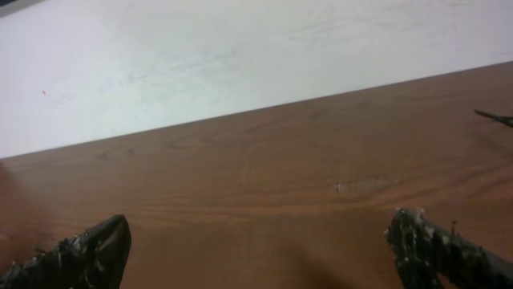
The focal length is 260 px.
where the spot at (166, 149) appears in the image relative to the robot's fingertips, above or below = Above.
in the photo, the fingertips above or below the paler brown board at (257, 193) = Below.
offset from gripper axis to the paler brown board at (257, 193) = 0.003 meters right, 0.150 meters down.
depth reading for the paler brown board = 0.374 meters.
